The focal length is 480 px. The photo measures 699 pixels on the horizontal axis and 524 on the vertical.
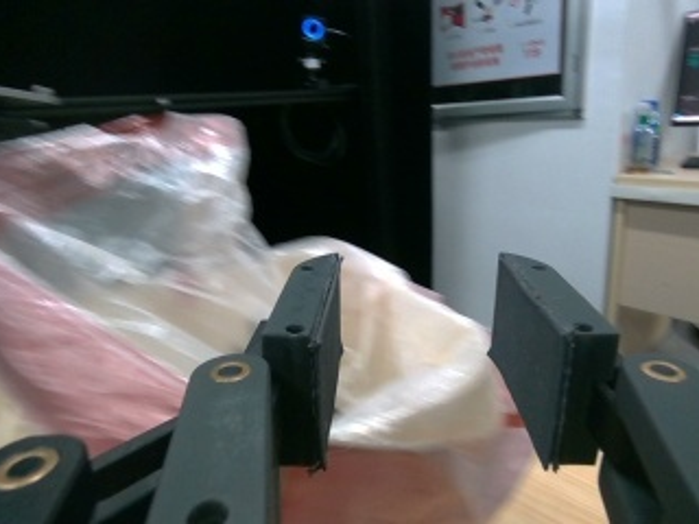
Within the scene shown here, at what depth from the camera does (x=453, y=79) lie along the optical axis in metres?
1.674

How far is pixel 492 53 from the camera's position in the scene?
5.041 ft

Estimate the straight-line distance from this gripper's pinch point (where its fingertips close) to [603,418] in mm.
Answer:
50

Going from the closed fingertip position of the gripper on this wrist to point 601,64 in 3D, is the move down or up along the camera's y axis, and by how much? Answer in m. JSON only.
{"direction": "up", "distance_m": 0.570}

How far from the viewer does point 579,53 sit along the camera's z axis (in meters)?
1.328

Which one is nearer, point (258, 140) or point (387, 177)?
point (258, 140)

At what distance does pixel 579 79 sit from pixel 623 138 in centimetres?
21.6

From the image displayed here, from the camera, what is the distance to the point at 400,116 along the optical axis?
1.608 meters

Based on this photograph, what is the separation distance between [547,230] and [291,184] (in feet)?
2.909

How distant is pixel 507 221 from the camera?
1681 millimetres

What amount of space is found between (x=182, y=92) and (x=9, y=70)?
385 mm

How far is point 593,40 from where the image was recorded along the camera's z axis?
1.302 m

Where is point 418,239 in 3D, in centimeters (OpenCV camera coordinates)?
(25.4, -8.4, 173.0)

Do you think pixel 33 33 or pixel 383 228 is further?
pixel 383 228

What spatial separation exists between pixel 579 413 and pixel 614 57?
1512 mm

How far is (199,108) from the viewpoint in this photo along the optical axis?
4.427 ft

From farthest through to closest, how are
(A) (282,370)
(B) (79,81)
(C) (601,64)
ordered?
(C) (601,64), (B) (79,81), (A) (282,370)

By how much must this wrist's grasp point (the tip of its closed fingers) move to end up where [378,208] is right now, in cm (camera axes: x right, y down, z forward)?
(9.3, -19.9, 159.5)

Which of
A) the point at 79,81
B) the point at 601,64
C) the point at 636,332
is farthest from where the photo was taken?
the point at 636,332

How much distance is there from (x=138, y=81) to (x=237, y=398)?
4.637 feet

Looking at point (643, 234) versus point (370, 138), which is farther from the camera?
point (370, 138)

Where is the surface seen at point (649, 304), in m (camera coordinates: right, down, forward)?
(0.926, 0.131, 1.401)

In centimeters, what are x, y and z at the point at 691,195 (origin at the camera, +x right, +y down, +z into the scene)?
(92.2, -18.0, 121.6)

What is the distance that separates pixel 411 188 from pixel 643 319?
970 millimetres

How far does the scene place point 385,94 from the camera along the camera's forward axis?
160.5 cm

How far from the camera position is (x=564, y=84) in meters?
1.384

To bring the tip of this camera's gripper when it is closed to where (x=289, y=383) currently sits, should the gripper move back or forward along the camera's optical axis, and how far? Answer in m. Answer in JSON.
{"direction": "back", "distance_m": 0.036}
